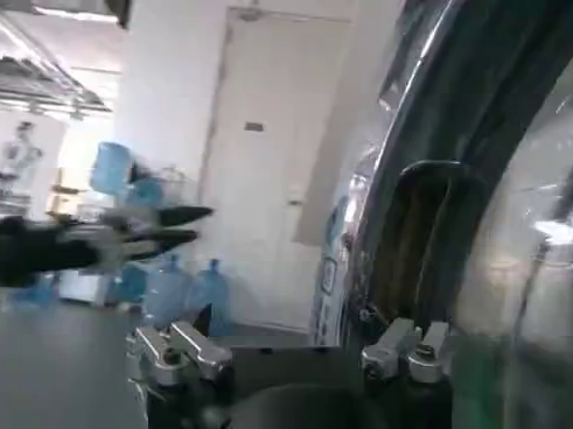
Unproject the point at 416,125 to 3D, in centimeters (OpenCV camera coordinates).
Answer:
(7.2, -5.0, 21.9)

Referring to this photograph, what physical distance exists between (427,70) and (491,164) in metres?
0.064

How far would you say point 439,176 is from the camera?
0.227m

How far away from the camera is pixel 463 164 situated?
0.739 feet

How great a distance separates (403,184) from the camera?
0.227m

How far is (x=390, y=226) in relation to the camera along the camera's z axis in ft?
0.755

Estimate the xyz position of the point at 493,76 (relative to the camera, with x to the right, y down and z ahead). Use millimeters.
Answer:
(112, -75, 214)

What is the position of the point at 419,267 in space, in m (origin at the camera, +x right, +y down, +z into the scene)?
(0.080, 0.032, 0.235)

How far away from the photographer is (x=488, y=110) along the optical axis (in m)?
0.217

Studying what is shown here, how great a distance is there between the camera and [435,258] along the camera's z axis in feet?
0.767

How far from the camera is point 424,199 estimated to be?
0.230 meters

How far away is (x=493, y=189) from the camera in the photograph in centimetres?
22.3

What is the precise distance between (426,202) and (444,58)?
0.078 metres

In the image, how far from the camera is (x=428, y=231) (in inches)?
9.18
